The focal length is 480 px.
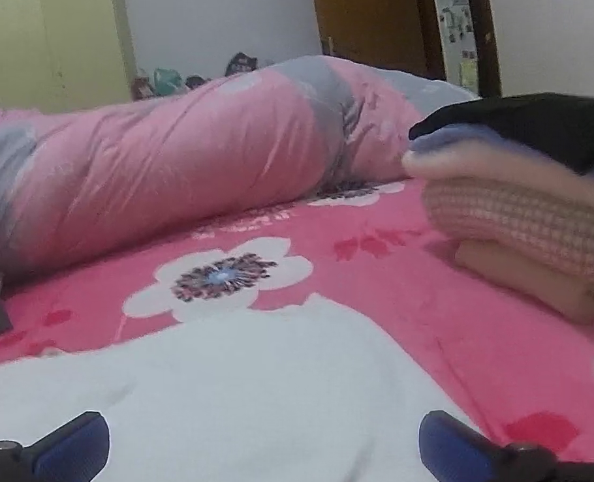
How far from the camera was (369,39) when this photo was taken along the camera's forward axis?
2.408 m

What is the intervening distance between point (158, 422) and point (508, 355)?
0.266 meters

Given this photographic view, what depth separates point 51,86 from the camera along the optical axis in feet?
6.573

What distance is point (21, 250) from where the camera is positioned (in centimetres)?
68.1

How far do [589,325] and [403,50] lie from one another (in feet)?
8.115

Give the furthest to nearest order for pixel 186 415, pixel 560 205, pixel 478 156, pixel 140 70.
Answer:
pixel 140 70, pixel 478 156, pixel 560 205, pixel 186 415

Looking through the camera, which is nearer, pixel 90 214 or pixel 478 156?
pixel 478 156

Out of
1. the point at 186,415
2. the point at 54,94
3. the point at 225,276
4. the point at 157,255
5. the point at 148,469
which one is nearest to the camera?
the point at 148,469

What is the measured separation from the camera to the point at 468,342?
1.250 ft

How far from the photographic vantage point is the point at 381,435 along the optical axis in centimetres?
25.4

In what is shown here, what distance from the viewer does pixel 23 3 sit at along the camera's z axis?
6.088ft

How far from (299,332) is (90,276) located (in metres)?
0.435

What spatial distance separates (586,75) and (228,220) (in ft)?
4.357

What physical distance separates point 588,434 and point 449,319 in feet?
0.645

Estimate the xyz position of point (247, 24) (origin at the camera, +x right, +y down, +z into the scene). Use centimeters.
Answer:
(-25.2, -118.1, 245.3)

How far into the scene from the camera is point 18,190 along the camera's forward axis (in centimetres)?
66.2

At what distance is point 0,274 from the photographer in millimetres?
677

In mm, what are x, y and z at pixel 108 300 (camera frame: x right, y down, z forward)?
(-249, 75, 608)

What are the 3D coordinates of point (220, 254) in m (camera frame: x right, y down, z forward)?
(-0.109, 0.018, 0.699)

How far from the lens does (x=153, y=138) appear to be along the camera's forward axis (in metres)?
0.759

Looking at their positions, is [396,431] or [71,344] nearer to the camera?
[396,431]

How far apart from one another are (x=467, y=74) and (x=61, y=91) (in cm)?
216.4
